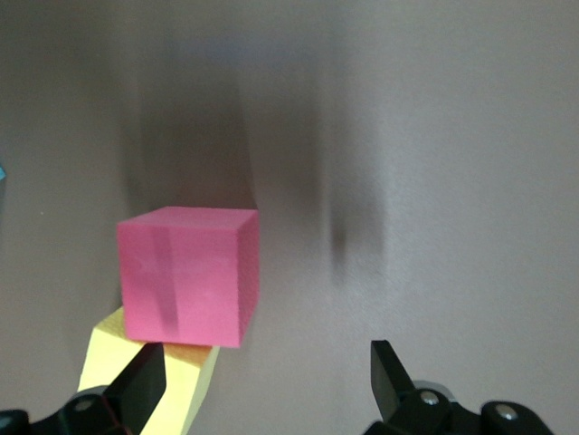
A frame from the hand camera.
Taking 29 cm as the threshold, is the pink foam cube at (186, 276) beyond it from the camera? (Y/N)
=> N
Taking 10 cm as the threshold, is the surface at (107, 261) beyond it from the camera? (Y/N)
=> Y
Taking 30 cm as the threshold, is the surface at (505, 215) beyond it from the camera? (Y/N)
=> N
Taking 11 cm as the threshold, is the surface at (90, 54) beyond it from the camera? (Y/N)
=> Y
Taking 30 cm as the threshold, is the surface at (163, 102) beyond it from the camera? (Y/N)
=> N
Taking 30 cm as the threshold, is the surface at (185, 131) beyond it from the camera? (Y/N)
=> N
